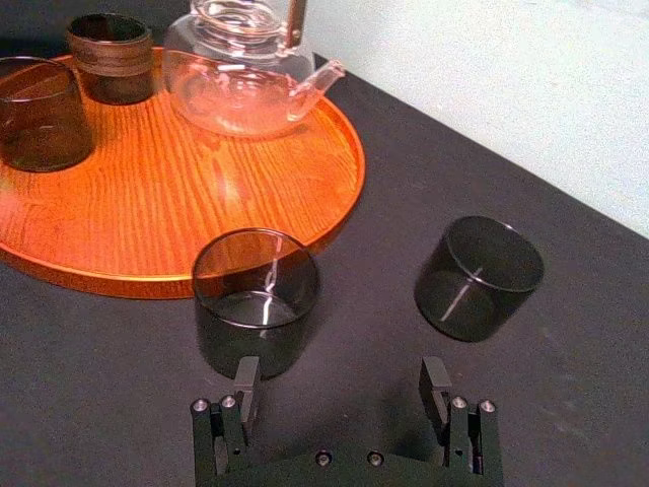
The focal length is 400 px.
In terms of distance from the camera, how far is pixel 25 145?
0.28 meters

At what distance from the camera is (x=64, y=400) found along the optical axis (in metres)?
0.20

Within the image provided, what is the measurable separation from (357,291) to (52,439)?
0.19 metres

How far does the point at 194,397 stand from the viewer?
0.21 metres

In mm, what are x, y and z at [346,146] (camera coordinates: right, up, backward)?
(20, 103, -400)

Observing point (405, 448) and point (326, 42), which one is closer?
point (405, 448)

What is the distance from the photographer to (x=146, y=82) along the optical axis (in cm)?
38.5

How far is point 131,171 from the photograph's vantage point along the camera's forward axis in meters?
0.32

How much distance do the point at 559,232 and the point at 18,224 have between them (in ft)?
1.44

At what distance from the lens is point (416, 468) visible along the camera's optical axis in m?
0.12

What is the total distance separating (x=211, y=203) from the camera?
0.31m

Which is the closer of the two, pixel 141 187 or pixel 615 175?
pixel 141 187

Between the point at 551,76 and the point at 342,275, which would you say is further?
the point at 551,76

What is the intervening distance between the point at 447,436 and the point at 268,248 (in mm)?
137

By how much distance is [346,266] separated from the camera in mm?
296

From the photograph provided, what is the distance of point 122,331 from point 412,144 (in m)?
0.34

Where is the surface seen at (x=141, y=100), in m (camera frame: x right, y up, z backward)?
(-0.182, 0.147, -0.390)
